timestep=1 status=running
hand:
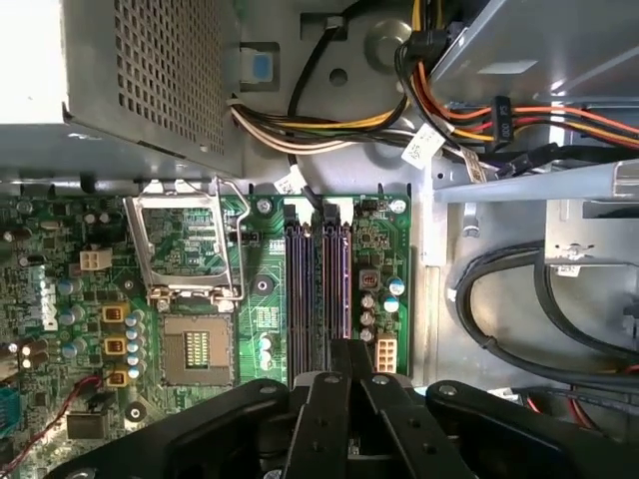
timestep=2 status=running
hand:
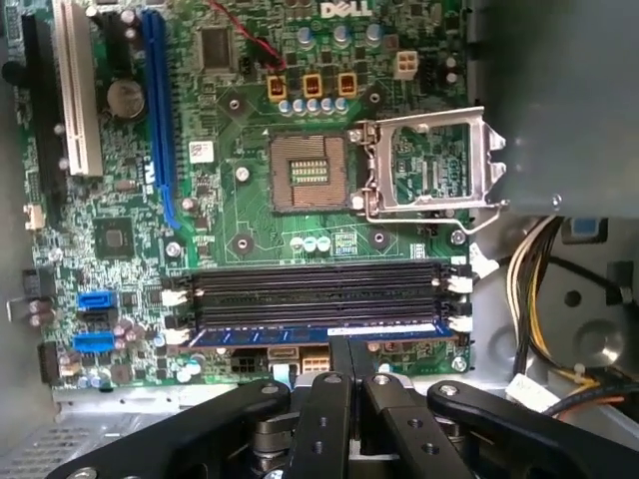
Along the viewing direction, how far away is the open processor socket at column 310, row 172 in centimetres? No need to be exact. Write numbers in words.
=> Twenty-one centimetres.
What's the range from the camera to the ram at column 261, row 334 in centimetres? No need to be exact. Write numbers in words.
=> Twenty-one centimetres.
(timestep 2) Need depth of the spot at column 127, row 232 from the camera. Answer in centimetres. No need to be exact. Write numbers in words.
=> Twenty-two centimetres.
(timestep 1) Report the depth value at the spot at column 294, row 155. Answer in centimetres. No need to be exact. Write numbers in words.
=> Twenty-two centimetres.
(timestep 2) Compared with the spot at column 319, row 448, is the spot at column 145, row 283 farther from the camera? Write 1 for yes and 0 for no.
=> 1
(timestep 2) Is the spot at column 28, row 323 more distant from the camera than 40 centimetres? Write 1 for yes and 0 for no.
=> 0
